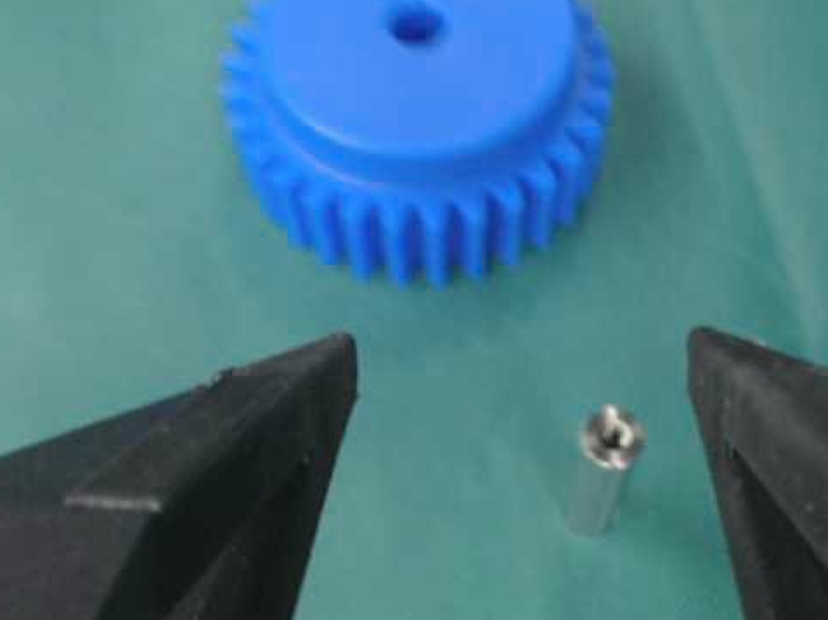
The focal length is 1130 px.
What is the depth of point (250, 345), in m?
0.275
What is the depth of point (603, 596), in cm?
24.5
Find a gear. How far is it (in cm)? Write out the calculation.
Pixel: (420, 75)
Edge pixels: (243, 159), (600, 36)
Apparent size = √((600 − 243)² + (159 − 36)²) = 378 px
Real size ≈ 9.2 cm
Distance from the camera = focal length × real size ÷ apparent size = 1130 × 9.2 ÷ 378 = 27.5 cm
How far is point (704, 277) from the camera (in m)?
0.285
